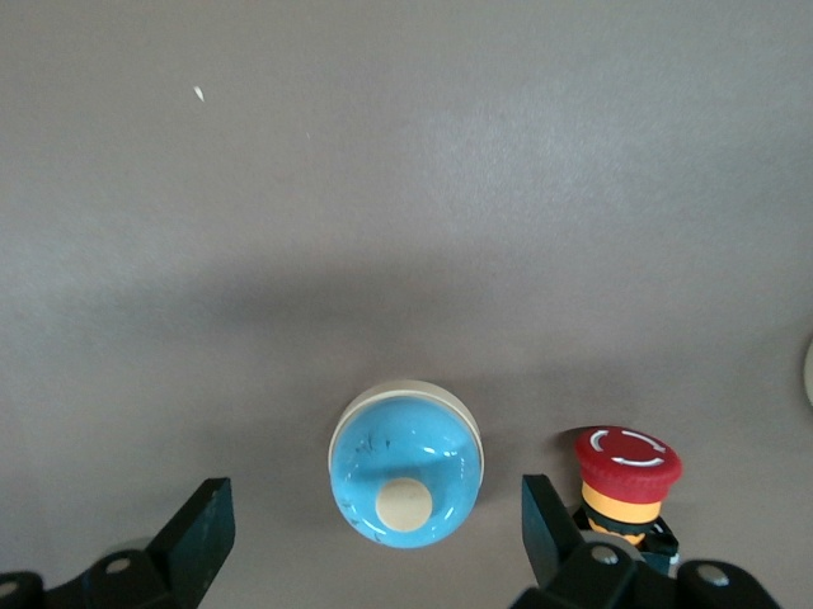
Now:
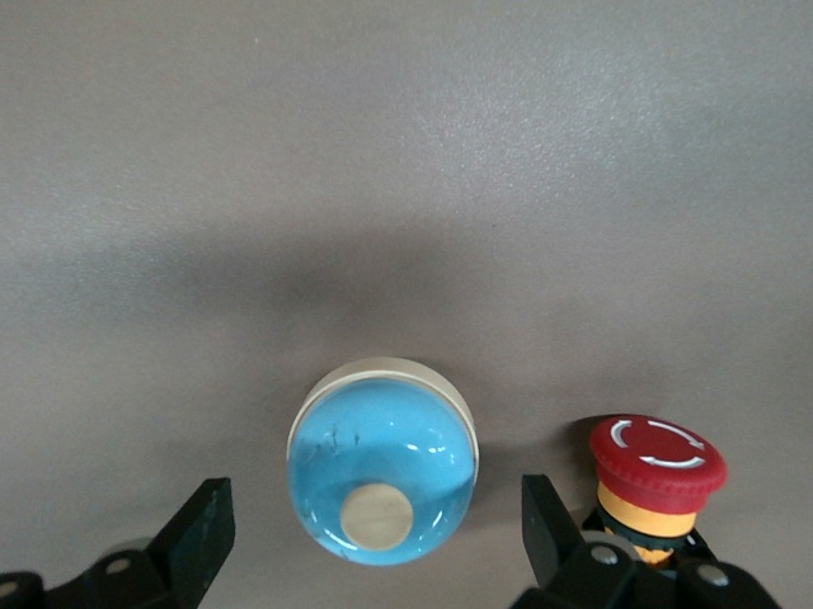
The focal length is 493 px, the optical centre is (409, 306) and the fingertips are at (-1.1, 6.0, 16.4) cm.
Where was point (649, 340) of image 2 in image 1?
[622, 365]
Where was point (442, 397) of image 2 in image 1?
[454, 412]
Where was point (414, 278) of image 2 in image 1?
[429, 316]
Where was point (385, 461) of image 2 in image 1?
[410, 462]
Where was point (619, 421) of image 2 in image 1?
[598, 431]
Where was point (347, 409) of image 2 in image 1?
[378, 420]
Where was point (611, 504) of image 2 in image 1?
[591, 497]
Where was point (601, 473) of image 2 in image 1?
[582, 473]
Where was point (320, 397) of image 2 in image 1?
[357, 412]
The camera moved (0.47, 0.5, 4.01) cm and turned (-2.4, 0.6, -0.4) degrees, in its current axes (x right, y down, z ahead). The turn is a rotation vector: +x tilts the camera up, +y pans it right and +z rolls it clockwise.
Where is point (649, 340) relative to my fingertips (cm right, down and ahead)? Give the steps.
In image 1: (622, 365)
Lens distortion: small
Corrected for the turn = (622, 365) rotated by (2.4, -0.6, 0.4) degrees = (615, 345)
Shift in x = 615 - 649 = -34 px
Pixels from centre = 615 - 409 = 206 px
Depth = (focal length · move right - pixels from centre · move ahead) / shift = (493 · 0.47 - 206 · 4.01) / (-34) = (231.71 - 826.06) / (-34) = -594.35 / (-34) = 17.5 cm
Right of the camera = (x - centre x) · depth / focal length = (649 - 409) · 17.5 / 493 = 8.5 cm
Down from the camera = (y - centre y) · depth / focal length = (340 - 306) · 17.5 / 493 = 1.2 cm
Offset = (right, down, depth) - fingertips = (8.5, 1.2, 17.5) - (-1.1, 6.0, 16.4) = (9.6, -4.8, 1.1) cm
Between the fingers? no
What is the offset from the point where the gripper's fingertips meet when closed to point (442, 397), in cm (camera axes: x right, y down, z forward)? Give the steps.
In image 1: (454, 412)
Lens distortion: small
Corrected for the turn = (454, 412) rotated by (2.4, -0.6, 0.4) degrees = (448, 391)
Shift in x = 448 - 442 = 6 px, too small to triangulate
Depth by eye ≈ 15.6 cm
Right of the camera = (x - centre x) · depth / focal length = (442 - 409) · 15.6 / 493 = 1.0 cm
Down from the camera = (y - centre y) · depth / focal length = (397 - 306) · 15.6 / 493 = 2.9 cm
Offset = (right, down, depth) - fingertips = (1.0, 2.9, 15.6) - (-1.1, 6.0, 16.4) = (2.1, -3.1, -0.8) cm
Between the fingers? no
